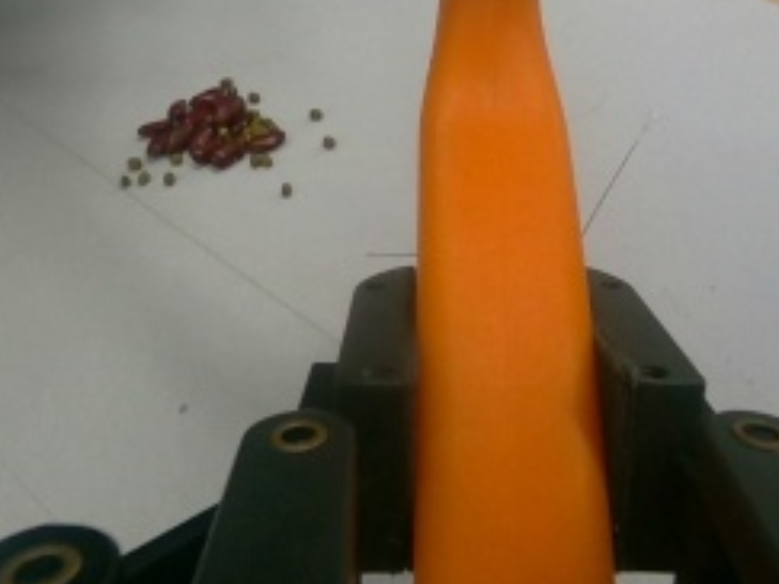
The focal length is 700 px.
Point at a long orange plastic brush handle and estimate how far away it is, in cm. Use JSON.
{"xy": [514, 566], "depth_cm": 7.4}
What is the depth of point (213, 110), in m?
0.296
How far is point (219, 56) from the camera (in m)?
0.326
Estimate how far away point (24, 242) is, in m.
0.254
